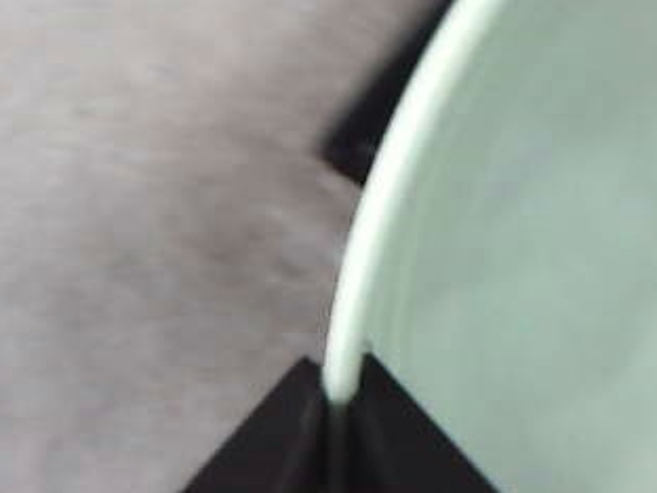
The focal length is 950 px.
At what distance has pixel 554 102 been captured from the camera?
153 mm

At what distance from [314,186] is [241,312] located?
56 millimetres

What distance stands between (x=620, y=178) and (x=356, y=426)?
8.3 cm

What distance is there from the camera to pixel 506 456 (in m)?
0.165

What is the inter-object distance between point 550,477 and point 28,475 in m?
0.283

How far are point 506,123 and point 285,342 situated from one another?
21.7cm

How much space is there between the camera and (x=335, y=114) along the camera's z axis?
362 mm

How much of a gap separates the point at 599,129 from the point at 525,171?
1.6 cm

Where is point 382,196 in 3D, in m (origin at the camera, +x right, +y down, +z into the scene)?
(0.007, -0.006, 0.115)

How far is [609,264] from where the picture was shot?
170 mm

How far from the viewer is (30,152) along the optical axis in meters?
0.427

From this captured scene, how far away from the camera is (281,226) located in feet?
1.196

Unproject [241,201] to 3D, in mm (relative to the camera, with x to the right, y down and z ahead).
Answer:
(-35, -18, 374)

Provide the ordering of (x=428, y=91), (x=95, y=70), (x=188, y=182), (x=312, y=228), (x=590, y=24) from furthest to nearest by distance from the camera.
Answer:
(x=95, y=70) > (x=188, y=182) > (x=312, y=228) > (x=590, y=24) > (x=428, y=91)

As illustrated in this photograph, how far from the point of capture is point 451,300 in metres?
0.155

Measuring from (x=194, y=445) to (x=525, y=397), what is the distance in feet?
0.729

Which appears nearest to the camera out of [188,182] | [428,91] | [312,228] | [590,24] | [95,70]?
[428,91]

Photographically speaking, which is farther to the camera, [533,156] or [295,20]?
[295,20]

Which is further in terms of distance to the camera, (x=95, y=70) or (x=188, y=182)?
(x=95, y=70)

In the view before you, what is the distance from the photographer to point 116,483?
378mm

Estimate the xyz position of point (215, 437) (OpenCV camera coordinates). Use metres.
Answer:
(-0.042, 0.071, 0.362)

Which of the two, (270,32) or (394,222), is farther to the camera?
(270,32)

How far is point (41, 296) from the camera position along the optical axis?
0.411m
